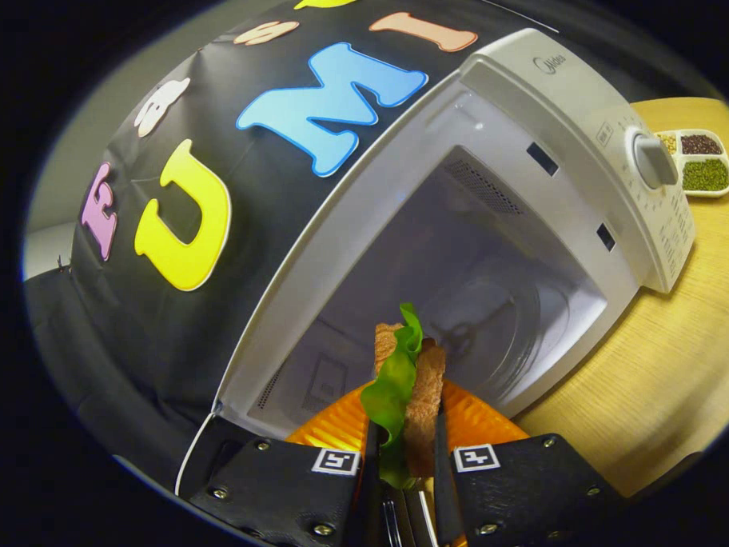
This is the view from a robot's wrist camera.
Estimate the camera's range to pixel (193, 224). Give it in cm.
Around 45.1 cm.
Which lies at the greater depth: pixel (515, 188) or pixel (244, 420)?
Pixel (244, 420).
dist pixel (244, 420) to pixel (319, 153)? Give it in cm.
Around 45.2 cm.
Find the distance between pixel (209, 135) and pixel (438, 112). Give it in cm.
Around 56.7 cm.
